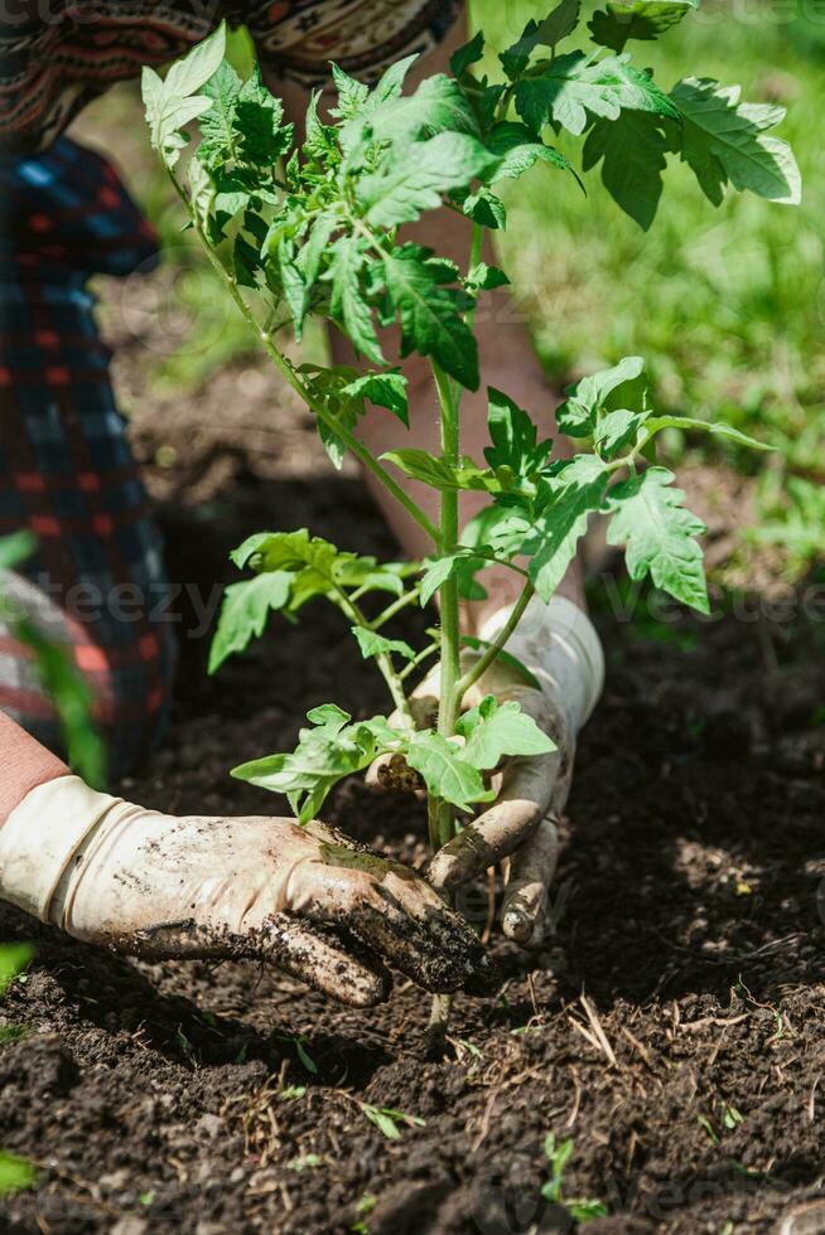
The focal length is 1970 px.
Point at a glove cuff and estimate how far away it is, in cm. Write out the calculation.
Pixel: (556, 653)
Edge pixels: (511, 605), (596, 703)
Size in pixels = sqrt((596 - 511)^2 + (703 - 605)^2) = 130 px
True size: about 6.8 cm
Depth = focal length * true size / size in pixels = 1970 * 6.8 / 130 = 103.0 cm
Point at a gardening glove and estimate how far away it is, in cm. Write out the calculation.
Pixel: (525, 778)
Edge pixels: (505, 931), (555, 596)
Size in pixels = sqrt((555 - 505)^2 + (931 - 596)^2) = 339 px
True size: about 16.5 cm
Depth = focal length * true size / size in pixels = 1970 * 16.5 / 339 = 95.9 cm
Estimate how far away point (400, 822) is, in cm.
109.7
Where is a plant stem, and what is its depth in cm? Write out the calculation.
Pixel: (448, 587)
Edge pixels: (437, 364), (448, 837)
Size in pixels = sqrt((448 - 437)^2 + (837 - 364)^2) = 473 px
True size: about 21.7 cm
Depth = focal length * true size / size in pixels = 1970 * 21.7 / 473 = 90.4 cm
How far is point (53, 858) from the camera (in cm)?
91.6
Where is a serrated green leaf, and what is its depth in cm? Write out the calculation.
Pixel: (322, 759)
Edge pixels: (260, 788), (390, 726)
Size in pixels = sqrt((390 - 260)^2 + (788 - 726)^2) = 144 px
True size: about 6.3 cm
Depth = focal length * true size / size in pixels = 1970 * 6.3 / 144 = 86.2 cm
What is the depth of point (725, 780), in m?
1.123
